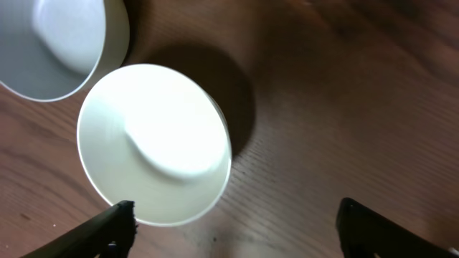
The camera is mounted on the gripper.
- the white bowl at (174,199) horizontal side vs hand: left
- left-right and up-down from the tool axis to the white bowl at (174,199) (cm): left by 5; down by 7
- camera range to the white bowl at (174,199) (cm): 20
